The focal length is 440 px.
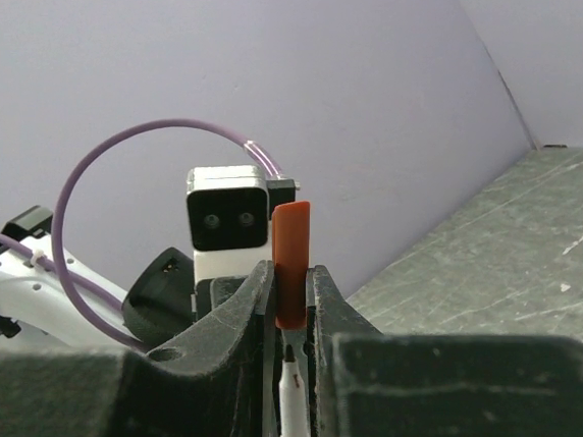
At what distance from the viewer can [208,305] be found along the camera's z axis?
0.224m

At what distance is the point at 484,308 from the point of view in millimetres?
566

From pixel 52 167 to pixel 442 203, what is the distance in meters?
0.677

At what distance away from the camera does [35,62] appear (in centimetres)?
66.0

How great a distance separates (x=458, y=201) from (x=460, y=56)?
0.890ft

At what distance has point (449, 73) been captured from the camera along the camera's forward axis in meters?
0.805

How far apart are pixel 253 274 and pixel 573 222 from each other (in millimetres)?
610

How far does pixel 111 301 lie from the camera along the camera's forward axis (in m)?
0.362

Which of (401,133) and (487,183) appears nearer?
(401,133)

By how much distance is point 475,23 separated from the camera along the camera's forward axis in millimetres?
794

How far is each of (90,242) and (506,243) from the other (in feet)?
2.119

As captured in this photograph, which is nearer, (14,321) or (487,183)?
(14,321)

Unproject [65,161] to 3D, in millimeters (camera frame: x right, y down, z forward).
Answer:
(-345, -87, 691)

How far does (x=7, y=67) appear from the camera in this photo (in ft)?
2.147

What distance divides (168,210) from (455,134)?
0.540m

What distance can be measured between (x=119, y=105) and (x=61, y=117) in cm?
8.5

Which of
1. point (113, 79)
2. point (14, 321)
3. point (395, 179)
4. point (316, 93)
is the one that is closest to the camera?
point (14, 321)

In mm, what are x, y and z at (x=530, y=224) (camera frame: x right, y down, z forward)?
(363, 9, 652)

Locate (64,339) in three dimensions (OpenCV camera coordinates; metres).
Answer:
(-0.183, 0.098, 0.364)

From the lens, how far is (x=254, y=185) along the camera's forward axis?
0.230m

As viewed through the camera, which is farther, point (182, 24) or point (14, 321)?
point (182, 24)

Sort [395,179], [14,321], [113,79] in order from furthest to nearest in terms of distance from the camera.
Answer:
[395,179] → [113,79] → [14,321]

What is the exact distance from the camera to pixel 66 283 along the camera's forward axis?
35.1 centimetres
